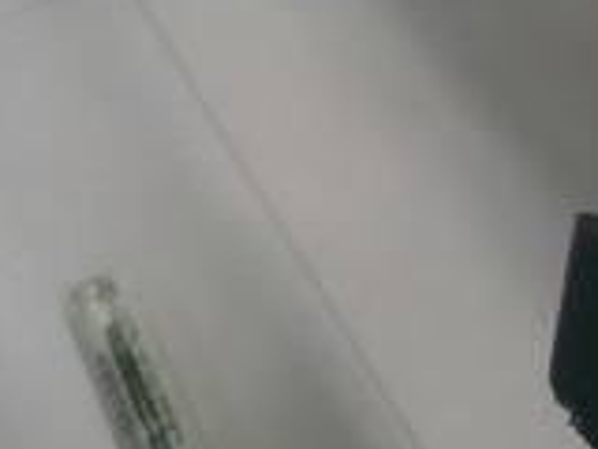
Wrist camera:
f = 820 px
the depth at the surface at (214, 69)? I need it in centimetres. 18.9 centimetres, roughly.
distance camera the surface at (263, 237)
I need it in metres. Its depth is about 0.171 metres.
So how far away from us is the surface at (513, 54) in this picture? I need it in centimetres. Approximately 19.6 centimetres.
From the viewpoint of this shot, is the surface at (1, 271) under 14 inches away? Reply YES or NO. YES
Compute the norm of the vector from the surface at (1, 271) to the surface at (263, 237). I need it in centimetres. Roughly 5.5 centimetres.
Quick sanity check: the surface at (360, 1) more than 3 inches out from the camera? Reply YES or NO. YES
